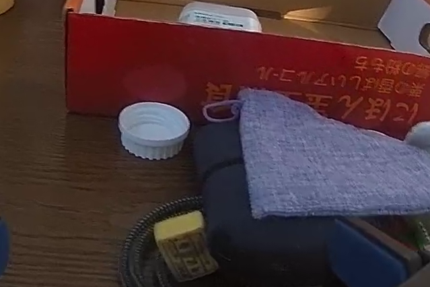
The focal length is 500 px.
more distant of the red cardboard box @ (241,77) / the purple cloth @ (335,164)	The red cardboard box
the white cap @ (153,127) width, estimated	41mm
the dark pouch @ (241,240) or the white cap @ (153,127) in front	The dark pouch
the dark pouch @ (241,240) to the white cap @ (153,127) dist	133mm
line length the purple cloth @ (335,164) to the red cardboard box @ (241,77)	105mm
